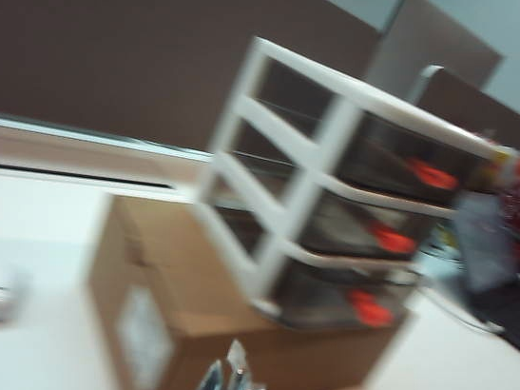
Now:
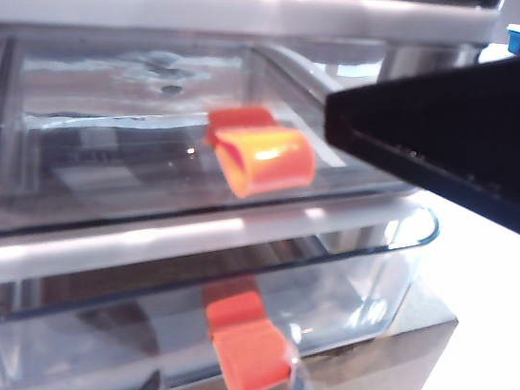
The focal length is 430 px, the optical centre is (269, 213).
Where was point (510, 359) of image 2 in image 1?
[425, 357]
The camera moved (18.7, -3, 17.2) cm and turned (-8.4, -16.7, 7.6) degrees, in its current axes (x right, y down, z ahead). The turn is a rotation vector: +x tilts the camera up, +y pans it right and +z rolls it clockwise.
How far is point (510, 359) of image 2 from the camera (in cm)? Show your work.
Match in image 1: (425, 357)
Lens distortion: small
Corrected for the turn = (425, 357) rotated by (8.4, 16.7, -7.6) degrees = (596, 275)
Disparity in x = 596 - 510 = 86 px
Pixels from centre = 596 - 269 = 327 px
Depth = (focal length * move right - pixels from centre * move ahead) / disparity = (430 * 18.7 - 327 * 17.2) / 86 = (8041 - 5624.4) / 86 = 2416.6 / 86 = 28.1 cm
